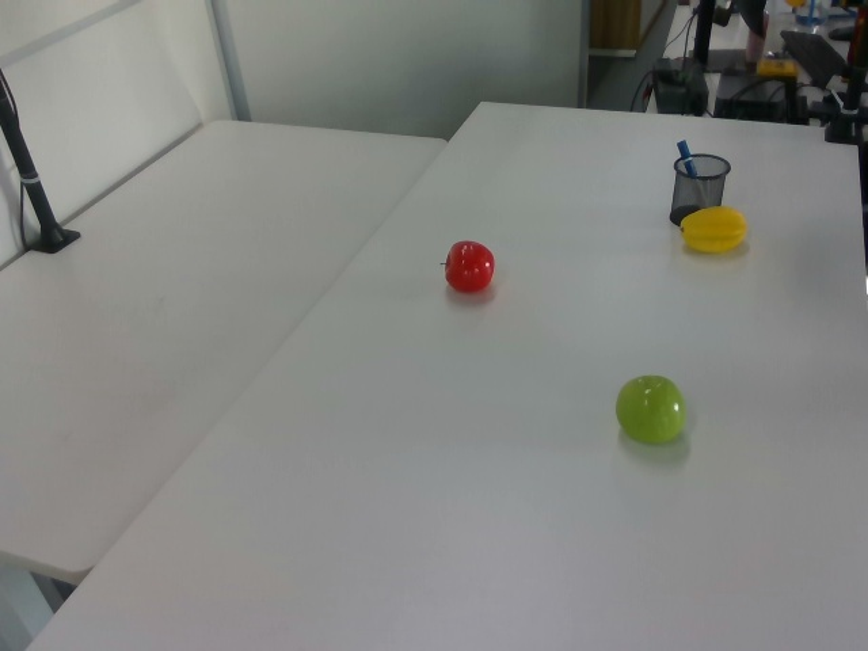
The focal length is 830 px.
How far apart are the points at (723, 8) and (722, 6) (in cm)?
0.8
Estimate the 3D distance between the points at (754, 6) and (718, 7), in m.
0.10
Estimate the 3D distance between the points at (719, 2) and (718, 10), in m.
0.01
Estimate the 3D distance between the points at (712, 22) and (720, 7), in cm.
2.6
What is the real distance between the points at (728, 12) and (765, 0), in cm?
9.2
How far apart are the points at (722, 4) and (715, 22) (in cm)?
2.6
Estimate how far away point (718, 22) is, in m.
1.17
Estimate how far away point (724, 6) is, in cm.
115.2
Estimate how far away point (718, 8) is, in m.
1.16
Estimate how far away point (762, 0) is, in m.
1.21
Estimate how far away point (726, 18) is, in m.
1.16
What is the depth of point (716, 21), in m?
1.17
